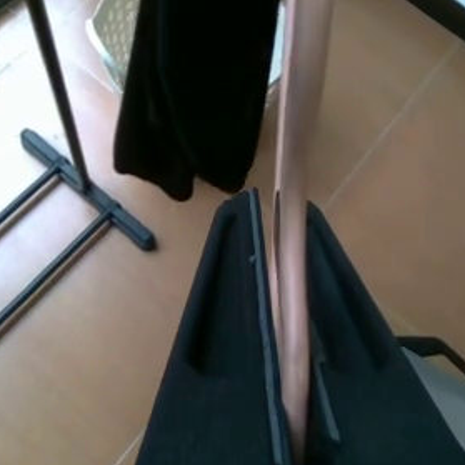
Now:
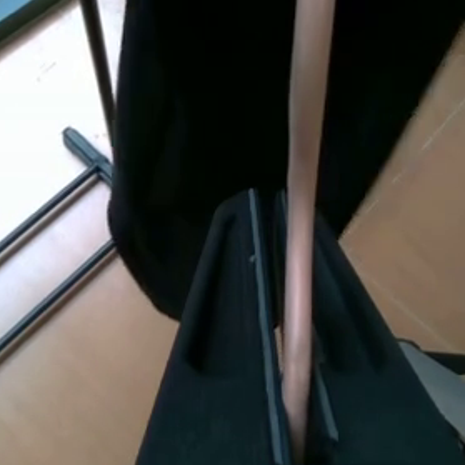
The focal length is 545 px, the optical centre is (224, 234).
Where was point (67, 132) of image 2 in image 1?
[25, 134]
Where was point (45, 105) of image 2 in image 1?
[2, 107]
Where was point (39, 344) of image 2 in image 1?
[5, 350]
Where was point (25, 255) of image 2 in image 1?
out of view
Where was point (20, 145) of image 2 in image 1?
out of view
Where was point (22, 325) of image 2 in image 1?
out of view
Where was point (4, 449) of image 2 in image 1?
out of view
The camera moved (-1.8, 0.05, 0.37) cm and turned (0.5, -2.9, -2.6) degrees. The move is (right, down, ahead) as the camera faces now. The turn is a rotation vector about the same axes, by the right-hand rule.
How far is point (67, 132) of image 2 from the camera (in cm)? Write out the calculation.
In image 1: (25, 134)
Lens distortion: small
Corrected for the turn = (25, 134) rotated by (-0.5, 2.9, 2.6) degrees = (61, 132)
Parallax in x = 61 − 67 = -6 px, too small to triangulate
Estimated depth ≈ 126.1 cm
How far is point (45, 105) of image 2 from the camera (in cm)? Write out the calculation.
In image 1: (2, 107)
Lens distortion: small
Corrected for the turn = (2, 107) rotated by (-0.5, 2.9, 2.6) degrees = (40, 105)
Parallax in x = 40 − 45 = -5 px, too small to triangulate
Estimated depth ≈ 131.7 cm
